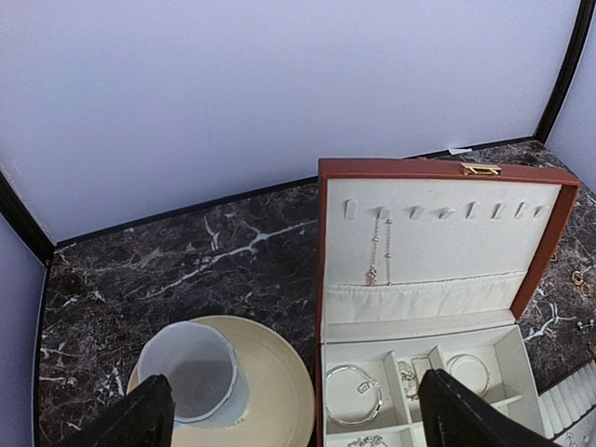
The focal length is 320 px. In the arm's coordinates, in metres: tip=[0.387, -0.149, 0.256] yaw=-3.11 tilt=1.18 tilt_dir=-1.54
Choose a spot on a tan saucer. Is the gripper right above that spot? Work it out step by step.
Tan saucer: pixel (277, 419)
Spot straight below the gripper: (297, 445)
Gap right in the picture ≈ -0.019 m
Gap up in the picture ≈ 0.028 m
Picture right, in the arm's axes = (cos(yaw), sin(yaw)) = (cos(-3.11), sin(-3.11)) = (-1.000, -0.032)
Picture up, in the arm's axes = (-sin(yaw), cos(yaw)) = (0.032, -1.000)
Move = gap right × picture right + gap up × picture up = -0.019 × (-1.000, -0.032) + 0.028 × (0.032, -1.000) = (0.020, -0.027) m
Goal = tip + move = (0.387, -0.149) + (0.020, -0.027) = (0.407, -0.176) m
Distance to move = √(0.020² + (-0.027)²) = 0.034 m
Lined up (within 0.02 m)? 0.034 ≥ 0.02, so no
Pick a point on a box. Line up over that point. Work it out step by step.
Box: pixel (438, 249)
Spot straight below the gripper: (297, 445)
Gap right in the picture ≈ 0.123 m
Gap up in the picture ≈ 0.133 m
Picture right, in the arm's axes = (cos(yaw), sin(yaw)) = (cos(-3.11), sin(-3.11)) = (-1.000, -0.032)
Picture up, in the arm's axes = (-sin(yaw), cos(yaw)) = (0.032, -1.000)
Move = gap right × picture right + gap up × picture up = 0.123 × (-1.000, -0.032) + 0.133 × (0.032, -1.000) = (-0.119, -0.137) m
Goal = tip + move = (0.387, -0.149) + (-0.119, -0.137) = (0.268, -0.286) m
Distance to move = √((-0.119)² + (-0.137)²) = 0.181 m
Lined up before the move (within 0.02 m)? 0.181 ≥ 0.02, so no
